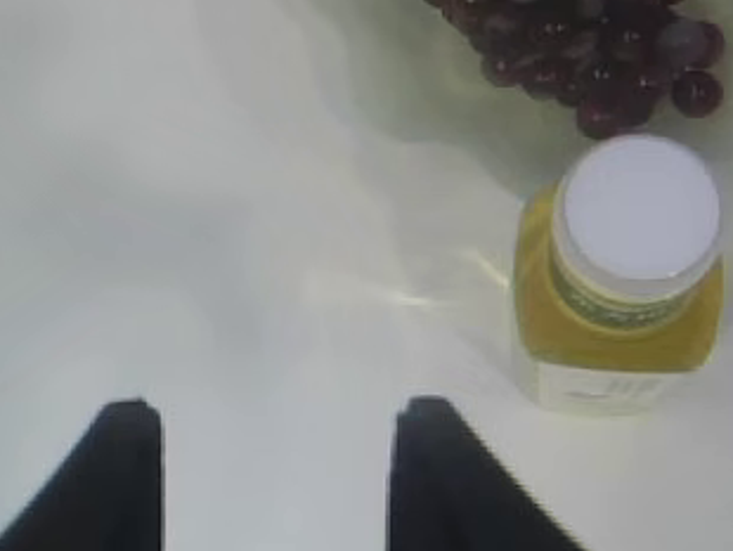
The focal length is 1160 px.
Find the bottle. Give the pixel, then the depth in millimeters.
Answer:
(623, 280), 297 millimeters

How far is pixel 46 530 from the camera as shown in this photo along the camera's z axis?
0.298ft

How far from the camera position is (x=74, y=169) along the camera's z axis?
0.539 metres

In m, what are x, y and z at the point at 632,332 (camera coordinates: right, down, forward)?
(0.076, 0.016, 0.349)

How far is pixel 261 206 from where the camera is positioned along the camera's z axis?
524 millimetres

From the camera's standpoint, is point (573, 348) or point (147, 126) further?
point (147, 126)

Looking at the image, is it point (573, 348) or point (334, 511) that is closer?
point (573, 348)

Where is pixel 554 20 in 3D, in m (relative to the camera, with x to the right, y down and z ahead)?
(0.073, -0.099, 0.455)

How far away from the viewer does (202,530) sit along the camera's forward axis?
496 mm

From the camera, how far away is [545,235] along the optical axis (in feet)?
1.162

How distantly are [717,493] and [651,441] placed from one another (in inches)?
1.17

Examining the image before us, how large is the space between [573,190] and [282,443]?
0.238 meters

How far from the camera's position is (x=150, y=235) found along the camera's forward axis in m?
0.528

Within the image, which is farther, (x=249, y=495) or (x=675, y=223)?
(x=249, y=495)

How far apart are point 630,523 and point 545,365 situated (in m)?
0.129

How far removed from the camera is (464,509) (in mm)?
97

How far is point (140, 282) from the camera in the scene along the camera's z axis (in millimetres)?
523
